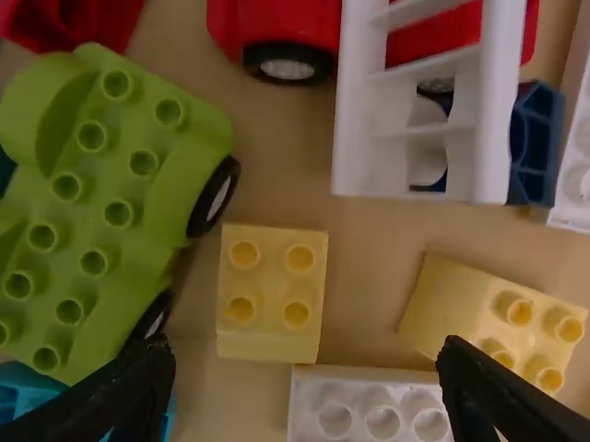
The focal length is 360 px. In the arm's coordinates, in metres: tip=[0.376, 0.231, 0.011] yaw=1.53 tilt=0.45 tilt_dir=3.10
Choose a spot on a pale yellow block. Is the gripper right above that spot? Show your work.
Pale yellow block: at (272, 294)
Going straight down, the gripper lands at: (304, 337)
Error right in the image ≈ -0.010 m
Error up in the image ≈ 0.014 m
Image right, in the arm's axes = (cos(yaw), sin(yaw)) = (cos(1.53), sin(1.53)) = (0.041, 0.999)
Image up, in the arm's axes = (-sin(yaw), cos(yaw)) = (-0.999, 0.041)
Move = error right · image right + error up · image up = -0.010 · (0.041, 0.999) + 0.014 · (-0.999, 0.041) = (-0.014, -0.009) m
New position = tip + move = (0.376, 0.231) + (-0.014, -0.009) = (0.362, 0.222) m
Length of the move = √((-0.014)² + (-0.009)²) = 0.017 m
Lined up (within 0.02 m)? 0.017 < 0.02, so yes
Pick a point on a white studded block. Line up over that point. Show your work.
White studded block: at (369, 411)
Going straight down, the gripper lands at: (304, 337)
Error right in the image ≈ 0.021 m
Error up in the image ≈ -0.028 m
Image right, in the arm's axes = (cos(yaw), sin(yaw)) = (cos(1.53), sin(1.53)) = (0.041, 0.999)
Image up, in the arm's axes = (-sin(yaw), cos(yaw)) = (-0.999, 0.041)
Move = error right · image right + error up · image up = 0.021 · (0.041, 0.999) + (-0.028) · (-0.999, 0.041) = (0.029, 0.020) m
New position = tip + move = (0.376, 0.231) + (0.029, 0.020) = (0.405, 0.251) m
Length of the move = √(0.029² + 0.020²) = 0.035 m
Lined up already (within 0.02 m)? 0.035 ≥ 0.02, so no
